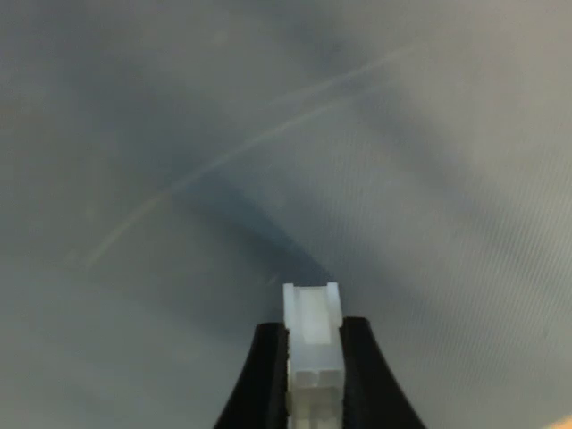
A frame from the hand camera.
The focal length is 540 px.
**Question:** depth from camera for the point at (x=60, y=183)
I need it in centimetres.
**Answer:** 11.4 cm

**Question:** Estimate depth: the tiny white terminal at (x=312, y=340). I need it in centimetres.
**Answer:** 10.2 cm

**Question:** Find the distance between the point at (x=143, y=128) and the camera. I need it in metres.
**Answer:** 0.107 m

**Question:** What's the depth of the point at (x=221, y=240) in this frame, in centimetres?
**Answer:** 11.9 cm

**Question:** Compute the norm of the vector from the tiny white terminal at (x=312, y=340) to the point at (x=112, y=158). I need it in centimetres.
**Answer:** 5.4 cm

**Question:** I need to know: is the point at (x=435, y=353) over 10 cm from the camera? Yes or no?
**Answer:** yes

